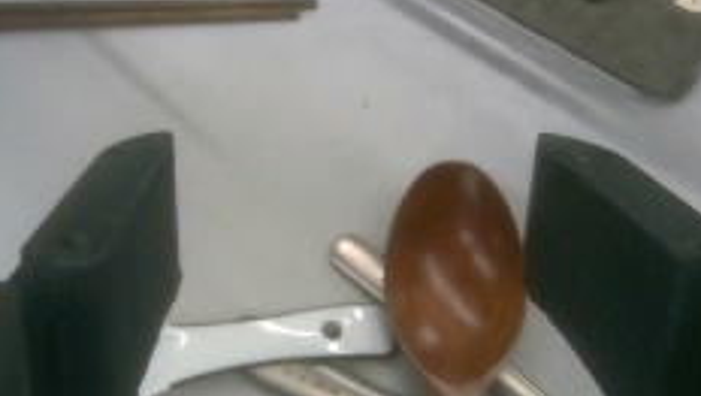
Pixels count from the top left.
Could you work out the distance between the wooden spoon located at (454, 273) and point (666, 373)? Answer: 11.7 cm
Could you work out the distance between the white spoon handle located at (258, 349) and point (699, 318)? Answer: 14.2 cm
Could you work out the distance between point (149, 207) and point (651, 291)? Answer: 6.1 cm
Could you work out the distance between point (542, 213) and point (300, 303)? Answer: 12.8 cm
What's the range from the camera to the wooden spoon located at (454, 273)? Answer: 19.5 cm
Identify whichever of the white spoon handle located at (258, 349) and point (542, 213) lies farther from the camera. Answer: the white spoon handle located at (258, 349)
